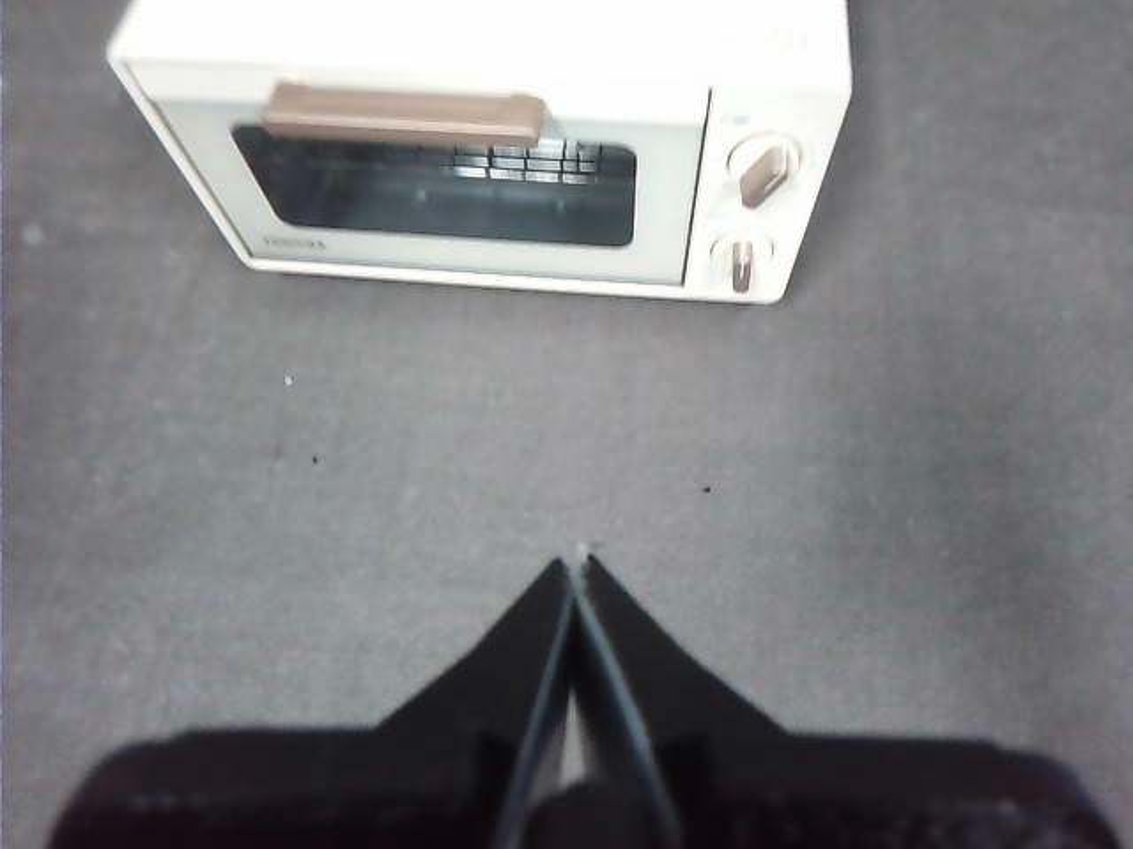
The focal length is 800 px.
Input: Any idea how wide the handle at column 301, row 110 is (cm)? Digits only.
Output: 2.4
